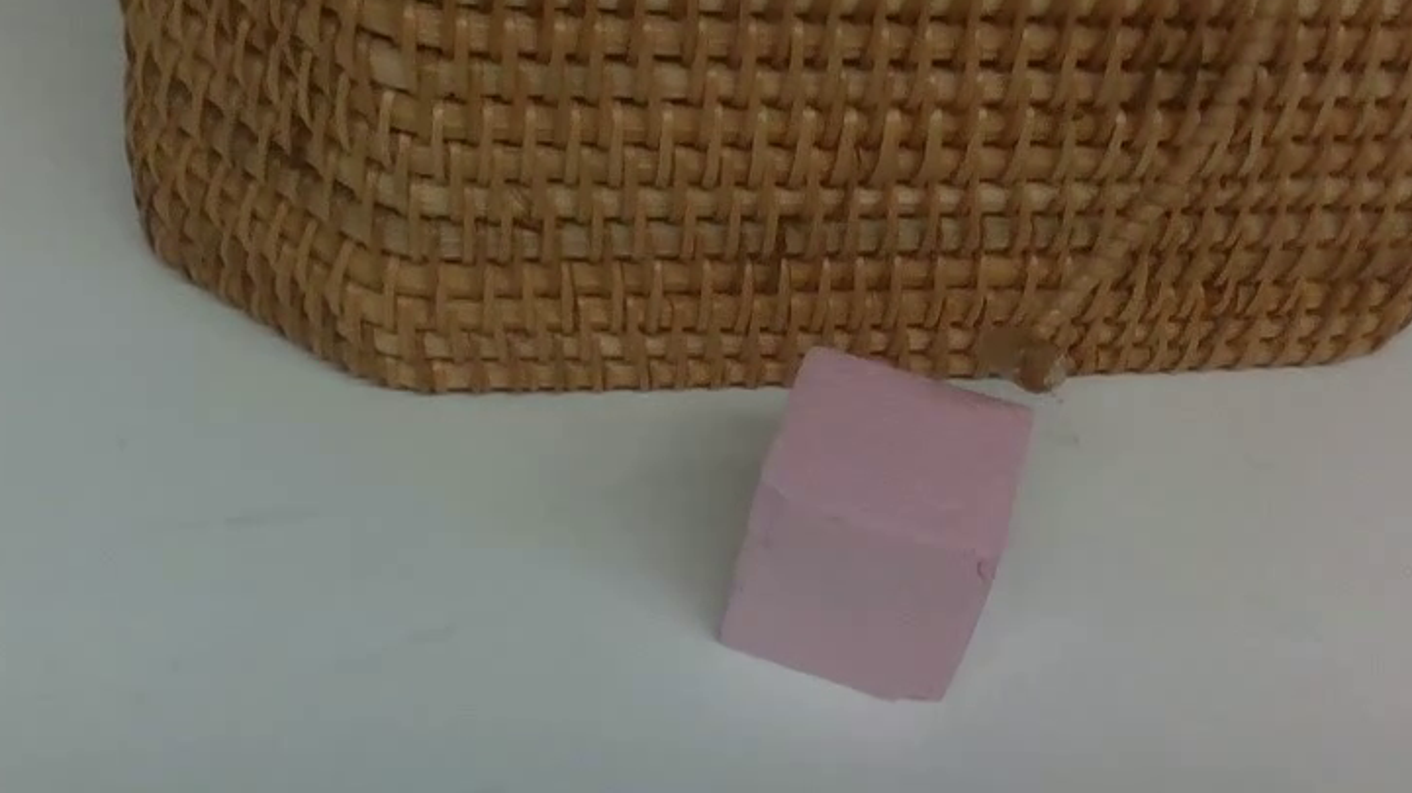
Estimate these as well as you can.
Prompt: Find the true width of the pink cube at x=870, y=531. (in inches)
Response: About 1.3 inches across.

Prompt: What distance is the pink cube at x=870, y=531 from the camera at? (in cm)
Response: Its depth is about 24.4 centimetres.

